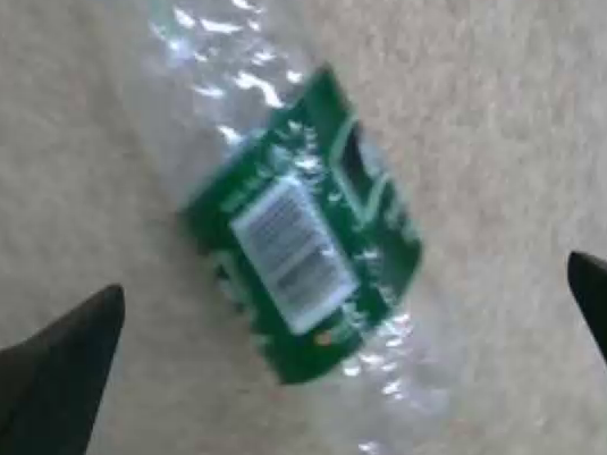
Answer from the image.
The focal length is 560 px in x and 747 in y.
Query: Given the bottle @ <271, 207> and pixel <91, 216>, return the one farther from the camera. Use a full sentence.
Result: Of the two, the bottle @ <271, 207> and pixel <91, 216>, the farther is pixel <91, 216>.
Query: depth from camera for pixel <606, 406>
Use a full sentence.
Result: From where the picture was taken, pixel <606, 406> is about 35.6 cm away.
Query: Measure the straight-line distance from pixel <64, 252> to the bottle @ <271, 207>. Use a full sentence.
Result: distance from pixel <64, 252> to the bottle @ <271, 207> is roughly 6.9 cm
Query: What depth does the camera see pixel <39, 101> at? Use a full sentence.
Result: From the viewpoint of this photo, pixel <39, 101> is 16.7 cm away.
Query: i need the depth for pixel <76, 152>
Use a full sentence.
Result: The camera is separated from pixel <76, 152> by 17.3 cm.
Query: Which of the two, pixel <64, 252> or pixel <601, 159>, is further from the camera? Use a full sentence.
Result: Comparing how far pixel <64, 252> and pixel <601, 159> are from the camera, the farther is pixel <601, 159>.
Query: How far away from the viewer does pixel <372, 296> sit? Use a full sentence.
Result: Pixel <372, 296> sits 15.7 cm from the camera.
